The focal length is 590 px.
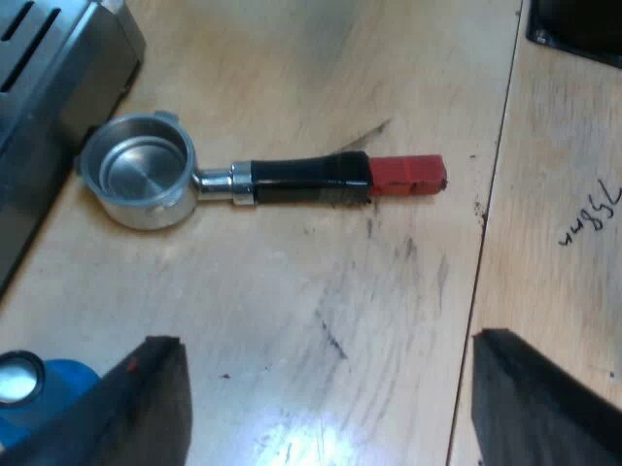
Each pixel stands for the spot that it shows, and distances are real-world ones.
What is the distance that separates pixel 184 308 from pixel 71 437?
0.814ft

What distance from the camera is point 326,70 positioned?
41.8 centimetres

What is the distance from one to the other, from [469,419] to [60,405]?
0.663 ft

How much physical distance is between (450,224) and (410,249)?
3.3 centimetres

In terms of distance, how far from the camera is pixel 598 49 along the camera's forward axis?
17.64 inches

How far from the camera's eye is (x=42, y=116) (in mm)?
309

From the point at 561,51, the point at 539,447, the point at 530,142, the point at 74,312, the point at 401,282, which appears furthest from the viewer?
the point at 561,51

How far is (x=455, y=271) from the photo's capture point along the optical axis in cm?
35.6

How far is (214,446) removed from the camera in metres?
0.29

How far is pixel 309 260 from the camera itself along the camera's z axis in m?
0.35

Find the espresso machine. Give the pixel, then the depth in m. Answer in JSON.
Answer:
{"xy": [49, 78], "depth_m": 0.317}

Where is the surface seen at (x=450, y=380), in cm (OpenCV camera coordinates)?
(7.2, 7.2, 32.5)

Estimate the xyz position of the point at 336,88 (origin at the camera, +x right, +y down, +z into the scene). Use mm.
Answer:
(13, -111, 412)

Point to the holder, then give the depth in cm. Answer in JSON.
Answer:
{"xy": [262, 180], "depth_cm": 34.4}

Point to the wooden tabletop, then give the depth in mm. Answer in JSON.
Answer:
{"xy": [390, 291], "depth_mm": 345}

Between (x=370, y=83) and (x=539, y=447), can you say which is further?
(x=370, y=83)

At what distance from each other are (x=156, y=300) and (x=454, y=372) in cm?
16.9

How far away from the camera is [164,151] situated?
34.8 cm

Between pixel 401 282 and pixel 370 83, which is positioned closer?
pixel 401 282

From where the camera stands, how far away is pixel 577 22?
43.5 cm
